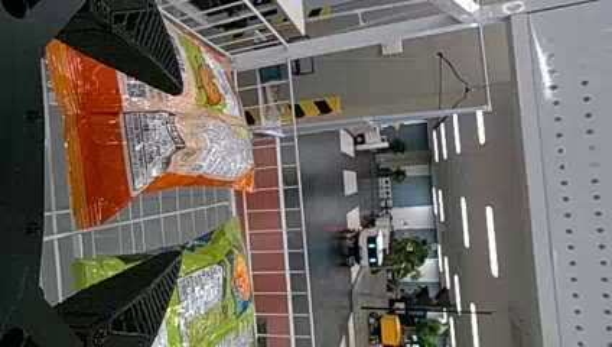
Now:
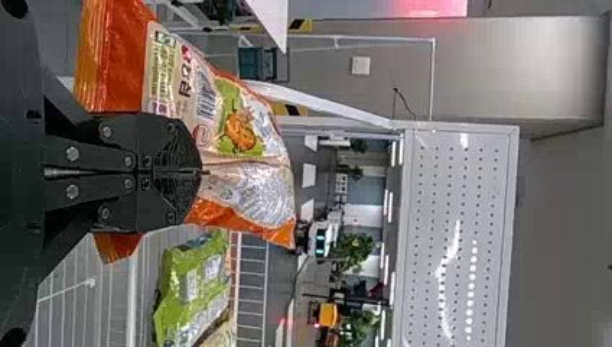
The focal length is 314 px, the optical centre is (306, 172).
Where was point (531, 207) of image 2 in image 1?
out of view
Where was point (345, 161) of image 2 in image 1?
[385, 164]
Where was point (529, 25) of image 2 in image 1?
out of view
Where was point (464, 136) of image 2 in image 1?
out of view
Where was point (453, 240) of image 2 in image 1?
out of view
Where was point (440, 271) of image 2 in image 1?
out of view
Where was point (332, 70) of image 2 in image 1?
[360, 54]
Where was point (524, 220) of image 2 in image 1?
out of view
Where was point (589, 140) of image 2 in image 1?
out of view
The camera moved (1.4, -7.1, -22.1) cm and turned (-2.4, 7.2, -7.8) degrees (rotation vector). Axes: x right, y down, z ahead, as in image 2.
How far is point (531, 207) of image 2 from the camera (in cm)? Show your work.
In image 1: out of view, so can't triangulate
Estimated depth ≈ 264.4 cm
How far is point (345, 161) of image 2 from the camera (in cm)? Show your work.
In image 1: (385, 164)
Lens distortion: small
Without the rotation = (385, 164) rotated by (2.4, -7.2, 7.8) degrees = (346, 159)
Shift in y = 159 - 161 = -2 px, too small to triangulate
Estimated depth ≈ 1293.7 cm
